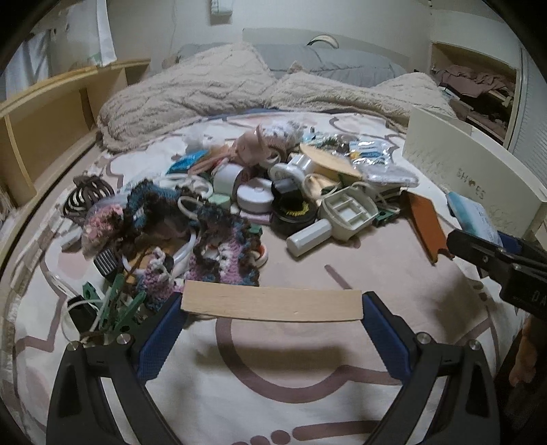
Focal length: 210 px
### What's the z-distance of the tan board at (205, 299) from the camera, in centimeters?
About 10.1 centimeters.

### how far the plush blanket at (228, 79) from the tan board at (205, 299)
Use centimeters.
Just about 71.8 centimeters.

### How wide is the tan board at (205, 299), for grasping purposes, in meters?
Maybe 0.017 meters.

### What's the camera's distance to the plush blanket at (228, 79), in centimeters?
55.1 centimeters or so.

